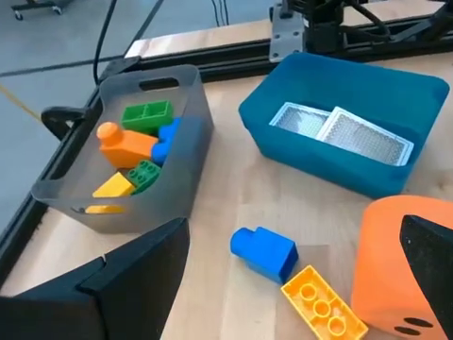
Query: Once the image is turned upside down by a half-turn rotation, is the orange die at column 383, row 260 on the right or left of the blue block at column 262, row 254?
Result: left
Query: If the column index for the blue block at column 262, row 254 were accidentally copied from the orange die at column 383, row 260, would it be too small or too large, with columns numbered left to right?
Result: too large
